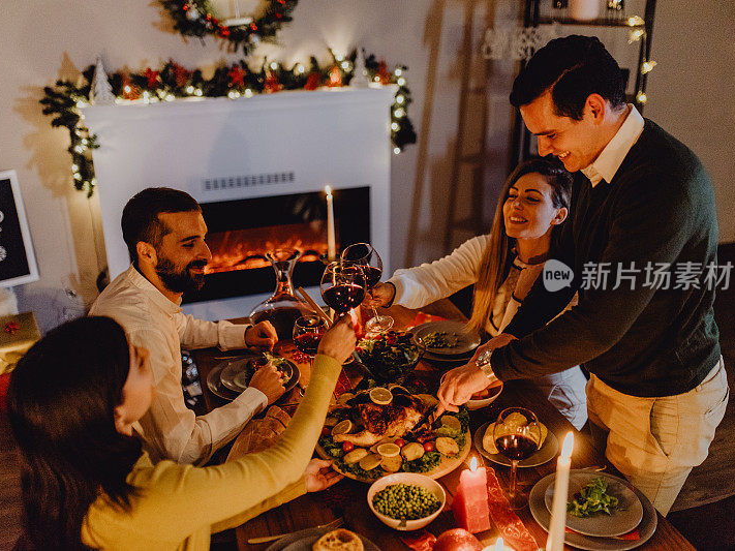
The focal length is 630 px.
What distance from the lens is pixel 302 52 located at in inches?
146

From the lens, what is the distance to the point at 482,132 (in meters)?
4.25

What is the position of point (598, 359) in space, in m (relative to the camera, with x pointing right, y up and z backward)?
(0.61, -0.22, -1.67)

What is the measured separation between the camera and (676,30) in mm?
4386

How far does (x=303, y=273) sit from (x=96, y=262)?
4.07 feet

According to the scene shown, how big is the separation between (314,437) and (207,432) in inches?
13.6

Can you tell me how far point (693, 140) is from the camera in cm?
477

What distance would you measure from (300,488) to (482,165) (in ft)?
10.9

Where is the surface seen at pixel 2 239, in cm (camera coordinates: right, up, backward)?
(-202, 20, -347)

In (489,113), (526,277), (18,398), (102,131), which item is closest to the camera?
(18,398)

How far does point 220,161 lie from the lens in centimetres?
359

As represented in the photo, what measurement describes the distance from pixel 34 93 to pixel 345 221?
6.14 ft

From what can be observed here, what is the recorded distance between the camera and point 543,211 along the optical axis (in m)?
2.06

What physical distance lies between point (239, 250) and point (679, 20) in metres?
3.37

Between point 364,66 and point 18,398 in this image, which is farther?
point 364,66

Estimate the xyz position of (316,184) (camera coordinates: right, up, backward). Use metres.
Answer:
(-0.31, 0.55, -3.83)

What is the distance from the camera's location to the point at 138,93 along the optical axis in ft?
11.1

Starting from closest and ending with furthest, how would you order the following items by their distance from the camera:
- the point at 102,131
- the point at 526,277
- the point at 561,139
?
the point at 561,139, the point at 526,277, the point at 102,131

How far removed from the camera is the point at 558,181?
2.11 m

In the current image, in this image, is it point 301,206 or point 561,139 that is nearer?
point 561,139

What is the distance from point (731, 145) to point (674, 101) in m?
0.71

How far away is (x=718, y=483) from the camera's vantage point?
2.71m

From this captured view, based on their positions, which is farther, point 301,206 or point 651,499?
point 301,206
